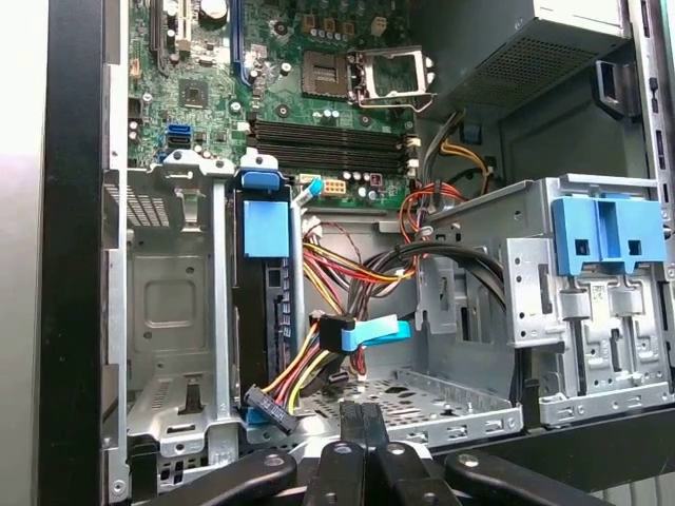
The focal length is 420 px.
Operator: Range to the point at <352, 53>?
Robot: 37.2 cm
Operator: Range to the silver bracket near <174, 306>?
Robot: 31.8 cm
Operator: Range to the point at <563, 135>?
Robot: 35.6 cm
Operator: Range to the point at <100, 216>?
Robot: 15.5 cm
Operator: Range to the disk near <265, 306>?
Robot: 19.3 cm
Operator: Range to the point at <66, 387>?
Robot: 14.5 cm
